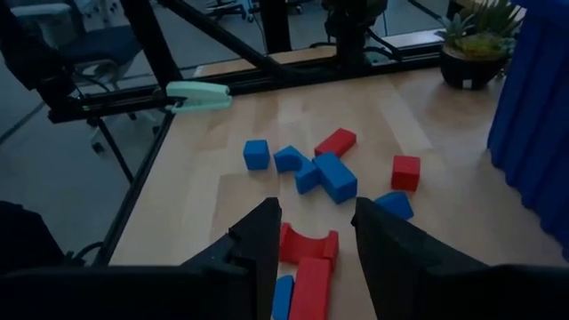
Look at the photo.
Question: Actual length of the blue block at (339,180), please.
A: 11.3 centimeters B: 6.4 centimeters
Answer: B

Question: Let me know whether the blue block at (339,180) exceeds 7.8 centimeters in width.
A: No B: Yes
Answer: A

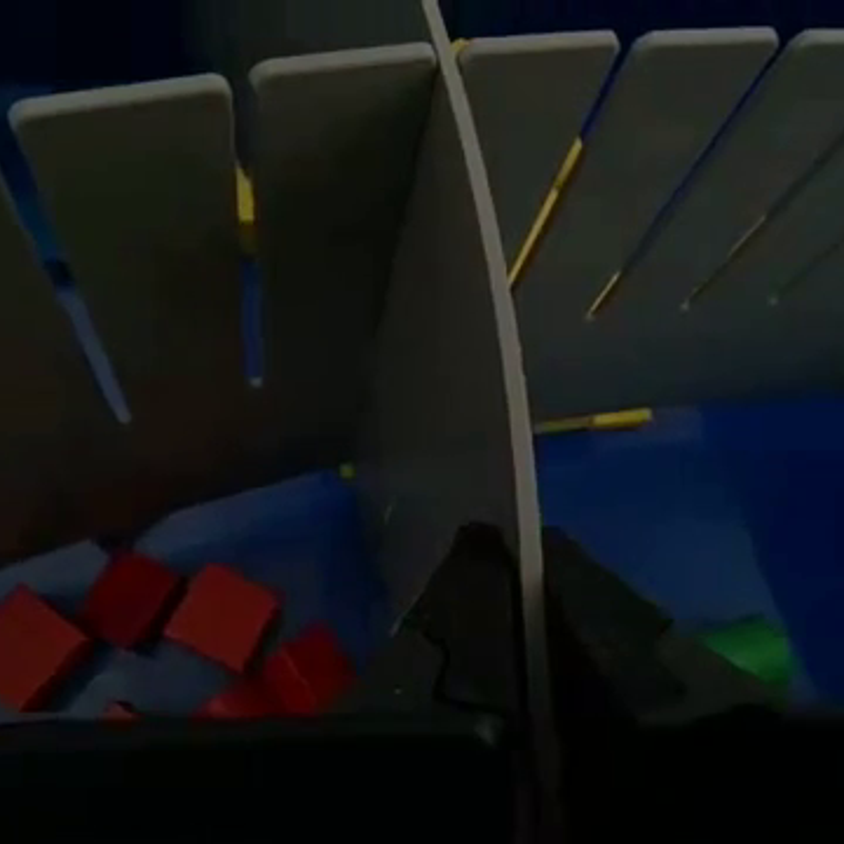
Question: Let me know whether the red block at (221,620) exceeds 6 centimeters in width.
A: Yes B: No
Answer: B

